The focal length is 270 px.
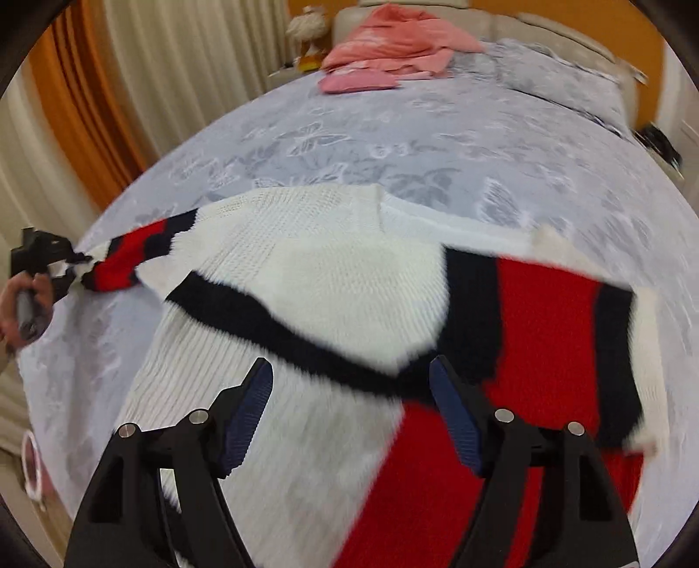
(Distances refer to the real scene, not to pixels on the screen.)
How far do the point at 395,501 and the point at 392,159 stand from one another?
1.280 ft

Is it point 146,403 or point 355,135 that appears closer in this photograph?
point 146,403

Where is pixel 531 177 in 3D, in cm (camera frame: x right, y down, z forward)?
(27.0, -17.3, 31.1)

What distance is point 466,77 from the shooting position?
759 mm

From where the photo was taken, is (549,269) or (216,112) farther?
(216,112)

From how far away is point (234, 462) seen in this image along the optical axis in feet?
0.217

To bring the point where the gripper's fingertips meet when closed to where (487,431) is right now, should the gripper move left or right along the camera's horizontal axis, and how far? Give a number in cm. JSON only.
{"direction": "right", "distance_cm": 4.1}

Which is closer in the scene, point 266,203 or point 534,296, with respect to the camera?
point 534,296

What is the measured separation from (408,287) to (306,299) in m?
0.085

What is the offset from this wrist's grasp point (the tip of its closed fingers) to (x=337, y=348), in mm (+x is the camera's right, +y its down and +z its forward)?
(-11, 3, 62)

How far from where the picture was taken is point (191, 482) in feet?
0.150

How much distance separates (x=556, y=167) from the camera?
1.089 feet

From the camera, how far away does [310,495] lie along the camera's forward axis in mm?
132

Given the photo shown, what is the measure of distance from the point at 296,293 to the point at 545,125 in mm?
753

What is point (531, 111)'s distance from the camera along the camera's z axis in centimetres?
53.7

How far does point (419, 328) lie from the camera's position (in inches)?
7.70

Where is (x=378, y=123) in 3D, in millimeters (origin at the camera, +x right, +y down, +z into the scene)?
(52, -328, 448)

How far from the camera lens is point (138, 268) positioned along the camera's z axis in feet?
0.859

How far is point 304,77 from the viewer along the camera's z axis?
0.912m

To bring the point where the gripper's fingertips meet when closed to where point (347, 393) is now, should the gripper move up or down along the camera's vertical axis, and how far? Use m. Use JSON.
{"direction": "down", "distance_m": 0.030}

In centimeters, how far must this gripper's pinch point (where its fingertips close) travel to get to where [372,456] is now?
6.7

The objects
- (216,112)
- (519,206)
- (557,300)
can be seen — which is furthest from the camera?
(216,112)

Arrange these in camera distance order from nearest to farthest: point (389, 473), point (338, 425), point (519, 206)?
1. point (389, 473)
2. point (338, 425)
3. point (519, 206)

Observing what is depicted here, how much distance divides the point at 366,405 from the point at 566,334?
171mm

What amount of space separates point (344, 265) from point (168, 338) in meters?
0.178

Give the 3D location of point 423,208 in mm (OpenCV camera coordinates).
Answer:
(80, -93, 279)
